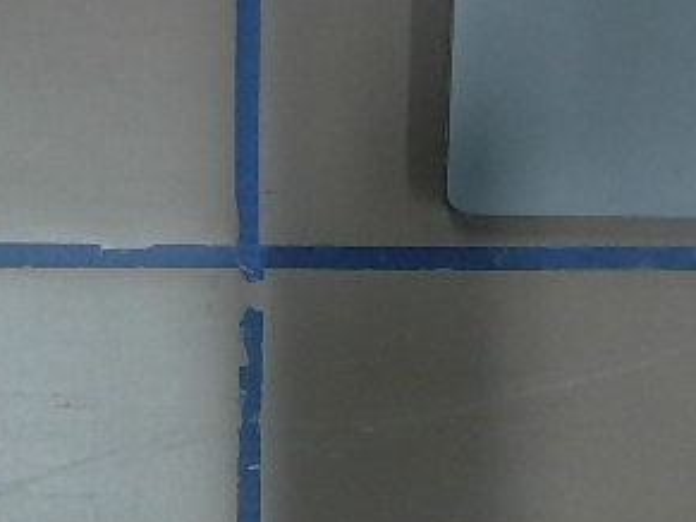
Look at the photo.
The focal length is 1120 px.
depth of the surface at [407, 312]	483 millimeters
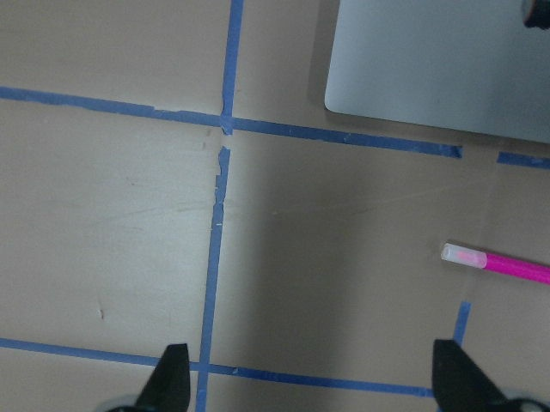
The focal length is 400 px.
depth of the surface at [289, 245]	377 millimeters
